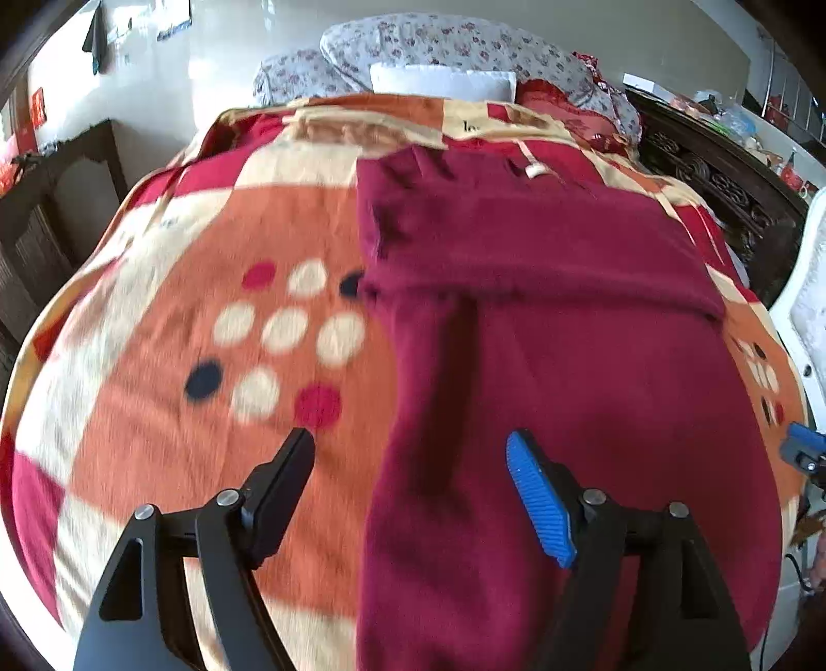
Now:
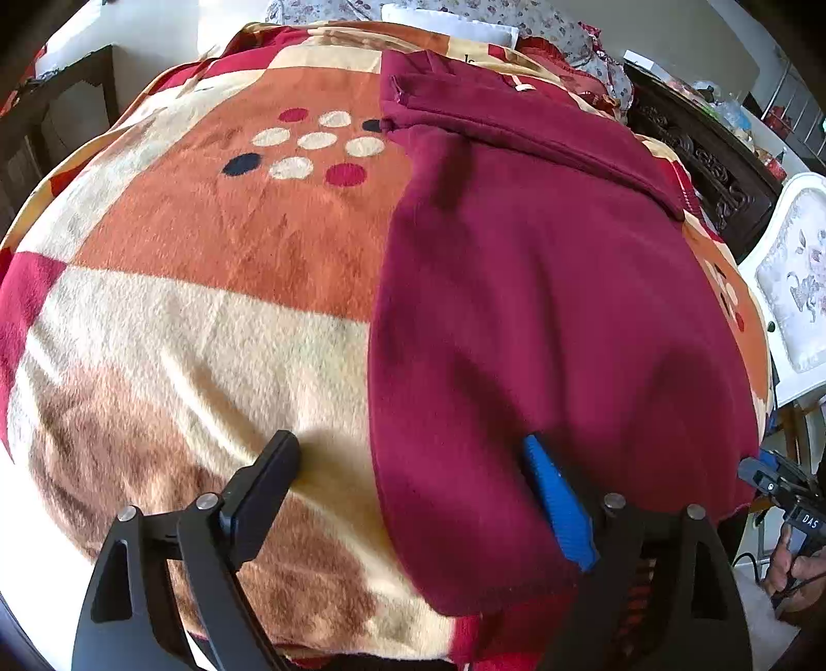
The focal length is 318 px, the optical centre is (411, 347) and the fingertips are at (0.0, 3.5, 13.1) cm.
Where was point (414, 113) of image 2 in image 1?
[397, 277]
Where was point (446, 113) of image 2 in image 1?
[438, 271]
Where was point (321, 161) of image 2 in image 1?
[288, 378]
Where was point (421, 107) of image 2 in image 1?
[405, 264]
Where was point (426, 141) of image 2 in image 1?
[412, 334]
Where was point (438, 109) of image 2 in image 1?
[427, 262]
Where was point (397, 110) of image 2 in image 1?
[377, 270]
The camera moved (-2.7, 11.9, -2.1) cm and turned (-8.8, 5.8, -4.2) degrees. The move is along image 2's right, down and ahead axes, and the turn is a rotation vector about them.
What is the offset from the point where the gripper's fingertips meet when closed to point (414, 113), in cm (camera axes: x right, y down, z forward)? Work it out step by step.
Same point in image 1: (397, 277)
Lens distortion: too large to triangulate
Estimated depth ≈ 21.5 cm
Right of the camera ≈ 0.3 cm
Down from the camera ≈ -19.7 cm
From the fingertips = (right, down, depth) − fingertips = (0.3, -19.7, 21.5) − (0.0, 3.5, 13.1) = (0.3, -23.2, 8.4) cm
Would the fingertips close on that exact spot? no
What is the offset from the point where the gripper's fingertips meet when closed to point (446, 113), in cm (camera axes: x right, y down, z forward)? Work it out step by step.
Same point in image 1: (438, 271)
Lens distortion: too large to triangulate
Estimated depth ≈ 21.8 cm
Right of the camera ≈ 3.1 cm
Down from the camera ≈ -20.1 cm
From the fingertips = (right, down, depth) − fingertips = (3.1, -20.1, 21.8) − (0.0, 3.5, 13.1) = (3.1, -23.6, 8.7) cm
Would the fingertips close on that exact spot? no
